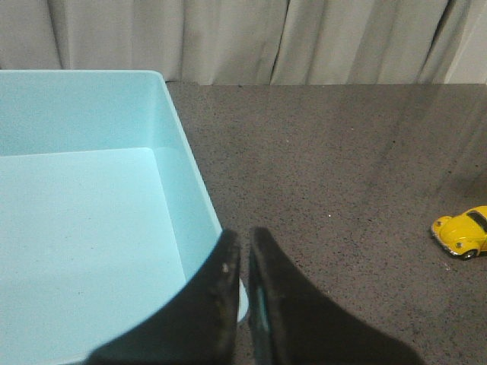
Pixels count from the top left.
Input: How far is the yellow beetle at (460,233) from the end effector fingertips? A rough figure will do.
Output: 37 cm away.
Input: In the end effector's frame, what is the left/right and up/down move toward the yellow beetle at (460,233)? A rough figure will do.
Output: Move the gripper 24 cm to the right and 14 cm down.
